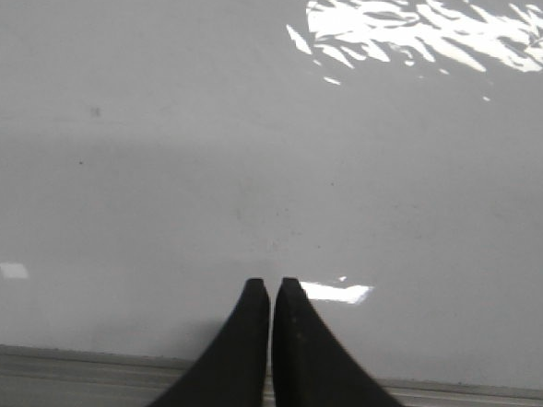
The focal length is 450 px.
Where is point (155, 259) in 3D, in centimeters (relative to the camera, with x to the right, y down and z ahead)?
(-3.8, 1.8, 15.2)

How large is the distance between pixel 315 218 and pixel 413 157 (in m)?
0.041

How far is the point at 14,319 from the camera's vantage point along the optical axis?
146 millimetres

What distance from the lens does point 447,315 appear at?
155 millimetres

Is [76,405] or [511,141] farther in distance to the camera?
[511,141]

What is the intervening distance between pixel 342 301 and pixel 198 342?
0.160 feet

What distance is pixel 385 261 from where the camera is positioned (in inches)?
6.15

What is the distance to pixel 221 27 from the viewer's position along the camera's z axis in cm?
16.4

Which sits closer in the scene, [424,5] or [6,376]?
[6,376]

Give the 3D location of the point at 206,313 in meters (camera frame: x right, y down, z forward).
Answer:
(-0.021, 0.036, 0.150)

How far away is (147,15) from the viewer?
16.3cm

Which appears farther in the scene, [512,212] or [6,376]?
[512,212]

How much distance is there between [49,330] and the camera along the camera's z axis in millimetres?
146

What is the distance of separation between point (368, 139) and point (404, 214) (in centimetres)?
2.9

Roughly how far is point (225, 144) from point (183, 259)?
0.138 ft

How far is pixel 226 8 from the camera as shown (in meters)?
0.164

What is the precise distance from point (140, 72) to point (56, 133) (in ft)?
0.116

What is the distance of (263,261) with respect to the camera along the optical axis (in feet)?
0.506

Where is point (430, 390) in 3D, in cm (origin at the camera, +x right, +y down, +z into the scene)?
(5.0, 5.8, 14.5)

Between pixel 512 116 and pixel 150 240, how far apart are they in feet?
0.445

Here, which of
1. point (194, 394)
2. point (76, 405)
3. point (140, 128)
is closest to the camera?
point (194, 394)

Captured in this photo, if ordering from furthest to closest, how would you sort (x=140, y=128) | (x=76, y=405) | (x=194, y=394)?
(x=140, y=128)
(x=76, y=405)
(x=194, y=394)

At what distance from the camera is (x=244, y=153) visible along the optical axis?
0.522ft
